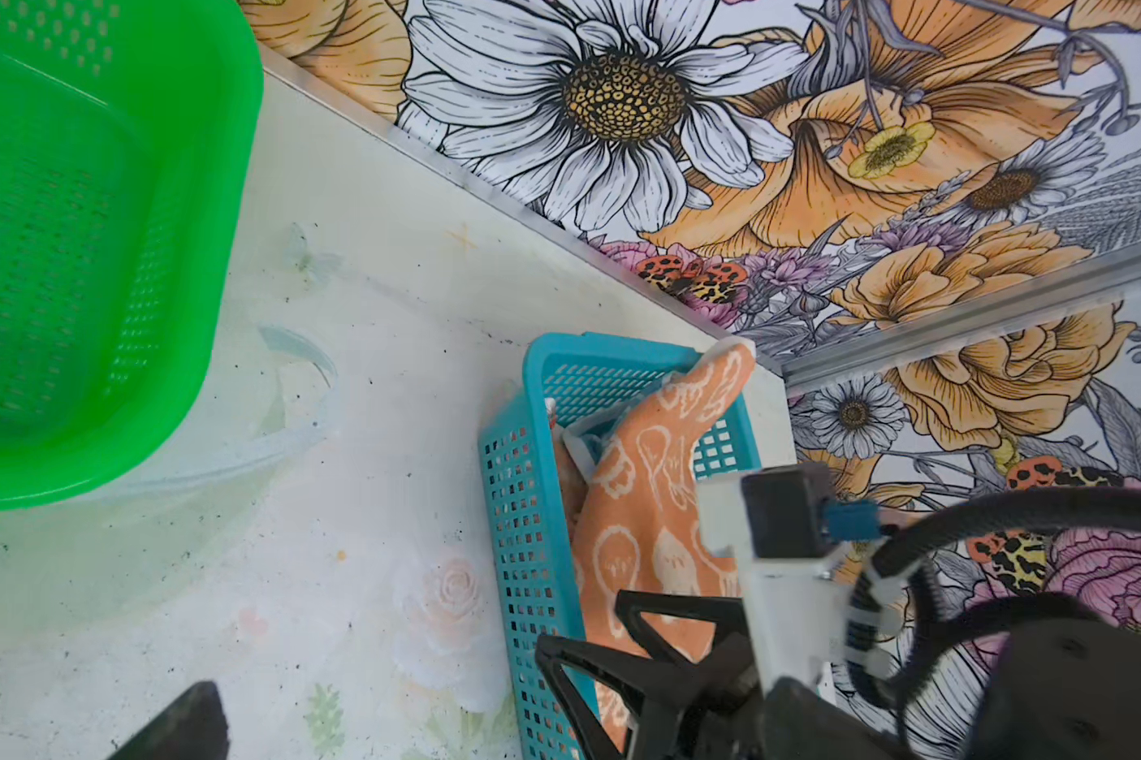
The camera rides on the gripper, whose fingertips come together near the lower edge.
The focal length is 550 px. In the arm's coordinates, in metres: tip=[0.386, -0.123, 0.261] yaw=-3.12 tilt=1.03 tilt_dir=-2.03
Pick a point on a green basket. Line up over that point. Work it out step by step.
Green basket: at (0, 98)
Going straight down, the gripper lands at: (192, 675)
Error right in the image ≈ -0.140 m
Error up in the image ≈ 0.257 m
Image right, in the arm's axes = (cos(yaw), sin(yaw)) = (cos(-3.12), sin(-3.12)) = (-1.000, -0.022)
Image up, in the arm's axes = (-sin(yaw), cos(yaw)) = (0.022, -1.000)
Move = error right · image right + error up · image up = -0.140 · (-1.000, -0.022) + 0.257 · (0.022, -1.000) = (0.146, -0.254) m
New position = tip + move = (0.386, -0.123) + (0.146, -0.254) = (0.532, -0.377) m
Distance to move = √(0.146² + (-0.254)²) = 0.293 m
Lined up to begin with (within 0.02 m)? 0.293 ≥ 0.02, so no
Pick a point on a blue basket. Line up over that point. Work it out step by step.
Blue basket: at (590, 369)
Going straight down, the gripper lands at: (192, 675)
Error right in the image ≈ 0.205 m
Error up in the image ≈ 0.182 m
Image right, in the arm's axes = (cos(yaw), sin(yaw)) = (cos(-3.12), sin(-3.12)) = (-1.000, -0.022)
Image up, in the arm's axes = (-sin(yaw), cos(yaw)) = (0.022, -1.000)
Move = error right · image right + error up · image up = 0.205 · (-1.000, -0.022) + 0.182 · (0.022, -1.000) = (-0.201, -0.187) m
New position = tip + move = (0.386, -0.123) + (-0.201, -0.187) = (0.185, -0.310) m
Distance to move = √((-0.201)² + (-0.187)²) = 0.275 m
Lined up to begin with (within 0.02 m)? 0.275 ≥ 0.02, so no
